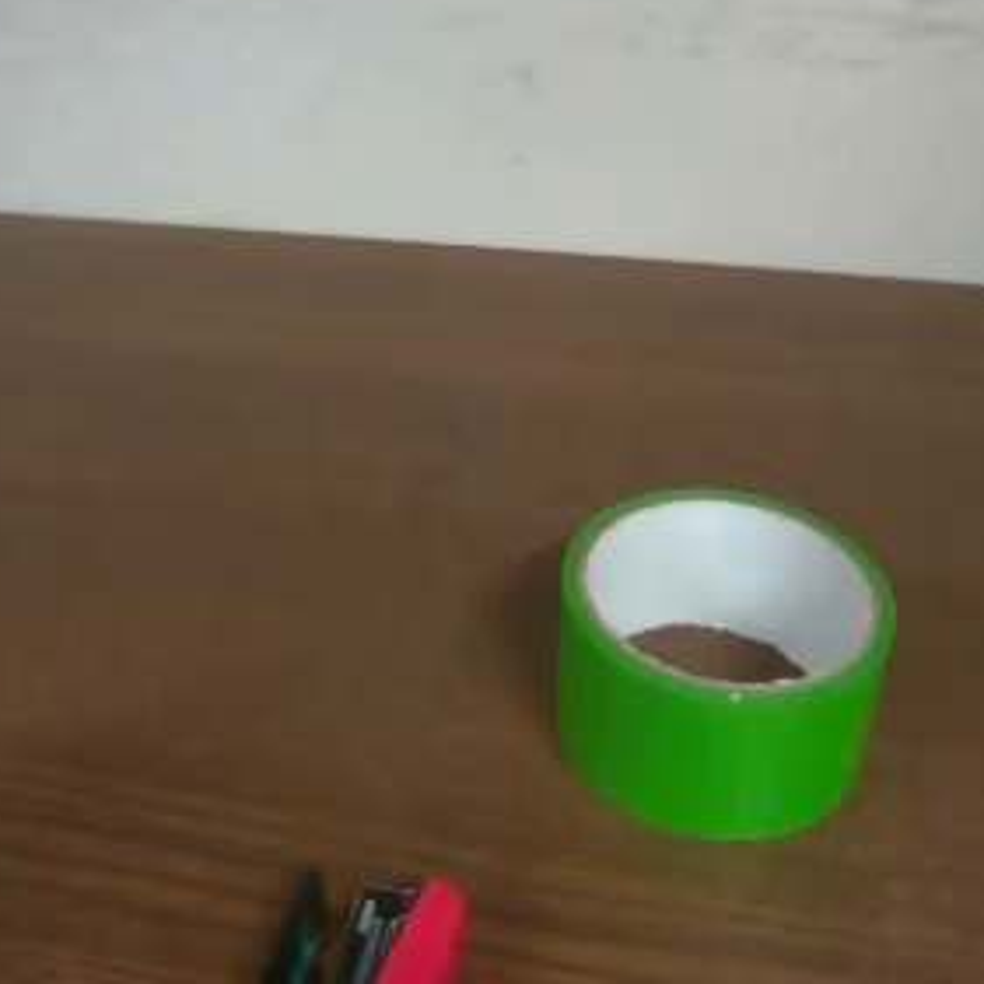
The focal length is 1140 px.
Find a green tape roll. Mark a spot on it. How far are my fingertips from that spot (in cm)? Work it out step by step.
Where the fingertips would meet: pixel (491, 767), depth ≈ 9.5 cm
Green tape roll: pixel (726, 758), depth ≈ 28.1 cm
Forward = object depth − fingertip depth = 28.1 − 9.5 = 18.6 cm
Right of the fingertips ≈ 5.8 cm
Down from the fingertips ≈ 6.6 cm
Straight-line distance = √(forward² + right² + down²) = √(18.6² + 5.8² + 6.6²) = 20.6 cm
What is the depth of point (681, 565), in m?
0.354
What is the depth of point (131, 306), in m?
0.570
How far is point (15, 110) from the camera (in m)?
0.651
